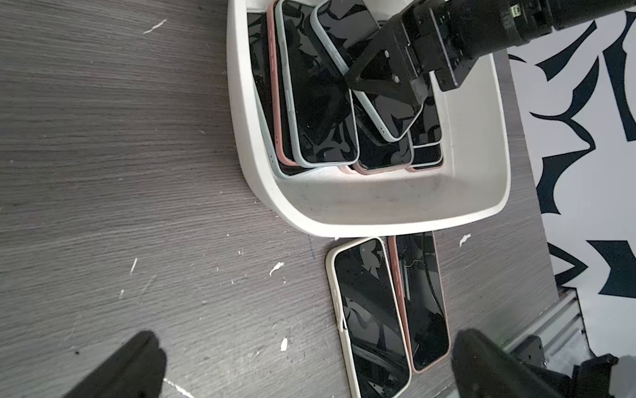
Identify the one closer to the camera: the point at <196, 87> or the point at <237, 17>.
the point at <237, 17>
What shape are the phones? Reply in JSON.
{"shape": "rounded rectangle"}
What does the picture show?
A robot gripper reaches into a white bin of phones on a grey wood-grain surface, with two more phones lying outside it.
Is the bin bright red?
No, it's white.
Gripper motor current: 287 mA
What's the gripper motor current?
The gripper motor current is 287 mA.
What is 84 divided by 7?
It's 12.
